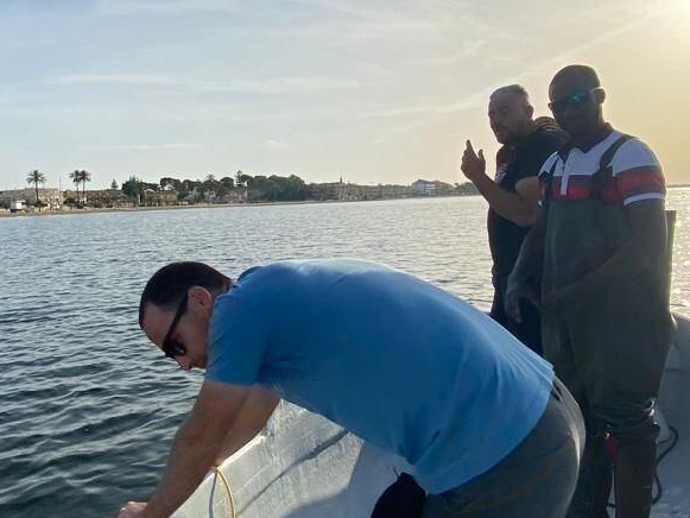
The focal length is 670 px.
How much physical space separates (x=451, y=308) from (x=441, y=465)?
0.39 m

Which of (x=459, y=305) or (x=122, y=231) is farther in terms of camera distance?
(x=122, y=231)

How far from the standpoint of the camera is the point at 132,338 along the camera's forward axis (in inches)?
523

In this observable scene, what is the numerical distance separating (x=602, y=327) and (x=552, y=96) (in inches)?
43.4

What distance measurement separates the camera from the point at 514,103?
434 centimetres

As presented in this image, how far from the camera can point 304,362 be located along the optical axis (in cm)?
168

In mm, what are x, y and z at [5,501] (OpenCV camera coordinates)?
(-3184, 2281, 6033)

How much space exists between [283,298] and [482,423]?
563mm

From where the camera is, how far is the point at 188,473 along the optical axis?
193cm

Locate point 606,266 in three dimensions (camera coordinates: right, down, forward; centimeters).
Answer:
(114, 3, 311)

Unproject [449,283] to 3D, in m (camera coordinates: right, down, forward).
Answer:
(3.04, 0.72, 20.43)

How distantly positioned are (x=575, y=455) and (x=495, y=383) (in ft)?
1.13

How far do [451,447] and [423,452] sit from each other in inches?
2.9

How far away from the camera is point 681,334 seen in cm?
516

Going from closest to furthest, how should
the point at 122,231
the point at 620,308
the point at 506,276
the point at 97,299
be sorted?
the point at 620,308 < the point at 506,276 < the point at 97,299 < the point at 122,231

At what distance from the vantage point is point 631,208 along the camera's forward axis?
10.2 feet

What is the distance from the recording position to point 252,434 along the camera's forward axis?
89.9 inches

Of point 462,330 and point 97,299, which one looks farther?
point 97,299

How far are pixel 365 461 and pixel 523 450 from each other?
2785mm

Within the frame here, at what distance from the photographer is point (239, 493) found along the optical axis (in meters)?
3.28

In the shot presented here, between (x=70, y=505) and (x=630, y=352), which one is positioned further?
(x=70, y=505)

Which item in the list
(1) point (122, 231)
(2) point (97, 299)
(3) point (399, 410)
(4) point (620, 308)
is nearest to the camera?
(3) point (399, 410)

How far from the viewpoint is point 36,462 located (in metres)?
6.94
